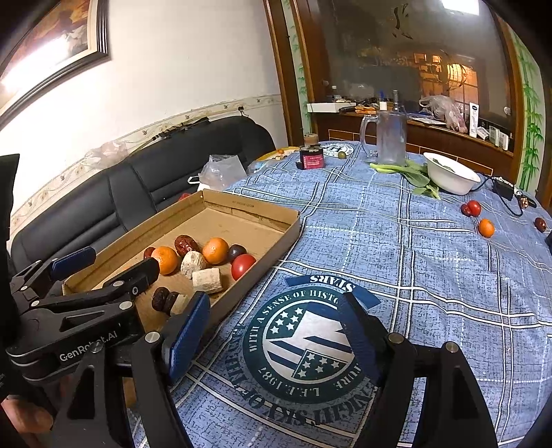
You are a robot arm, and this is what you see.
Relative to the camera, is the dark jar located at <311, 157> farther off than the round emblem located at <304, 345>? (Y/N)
Y.

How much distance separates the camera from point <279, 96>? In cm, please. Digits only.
148.7

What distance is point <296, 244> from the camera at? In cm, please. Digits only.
27.8

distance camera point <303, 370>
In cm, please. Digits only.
14.7

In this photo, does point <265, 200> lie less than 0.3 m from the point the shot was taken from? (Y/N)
N.

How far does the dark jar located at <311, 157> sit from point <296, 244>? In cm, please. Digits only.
27.6

